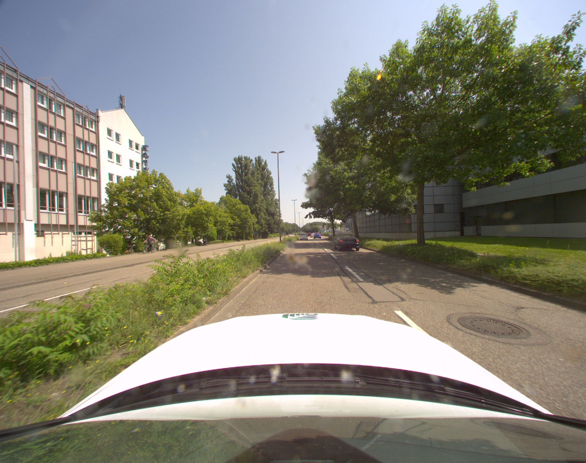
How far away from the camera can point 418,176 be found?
9.48 meters

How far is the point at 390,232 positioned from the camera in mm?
34019

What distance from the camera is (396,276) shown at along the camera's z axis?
7.84 metres

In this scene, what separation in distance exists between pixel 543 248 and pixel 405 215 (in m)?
13.4

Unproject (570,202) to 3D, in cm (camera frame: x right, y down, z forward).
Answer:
(1989, -199, 1592)

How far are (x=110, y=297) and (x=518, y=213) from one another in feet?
92.7

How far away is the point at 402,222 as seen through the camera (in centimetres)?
2964

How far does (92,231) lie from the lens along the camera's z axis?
22349mm

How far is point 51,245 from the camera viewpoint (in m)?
22.2

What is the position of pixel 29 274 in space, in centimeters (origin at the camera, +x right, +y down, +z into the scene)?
(-1290, 211, 1059)

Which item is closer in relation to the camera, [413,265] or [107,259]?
[413,265]

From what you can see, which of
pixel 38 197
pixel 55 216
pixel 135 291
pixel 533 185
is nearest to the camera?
pixel 135 291

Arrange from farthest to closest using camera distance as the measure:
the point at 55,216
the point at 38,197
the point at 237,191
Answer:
1. the point at 237,191
2. the point at 55,216
3. the point at 38,197

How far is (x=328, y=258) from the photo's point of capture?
1391 cm

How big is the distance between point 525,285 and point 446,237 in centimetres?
2518

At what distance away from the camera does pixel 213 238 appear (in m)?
38.6

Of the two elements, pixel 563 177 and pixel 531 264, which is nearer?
pixel 531 264

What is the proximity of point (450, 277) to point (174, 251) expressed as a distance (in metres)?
25.0

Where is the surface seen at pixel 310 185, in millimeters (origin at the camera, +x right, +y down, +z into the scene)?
(1590, -5433, 27120)

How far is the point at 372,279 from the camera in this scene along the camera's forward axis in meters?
7.35

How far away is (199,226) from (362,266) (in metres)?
28.2

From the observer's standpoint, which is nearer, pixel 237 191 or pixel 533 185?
pixel 533 185

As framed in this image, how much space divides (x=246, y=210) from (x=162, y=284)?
4826cm
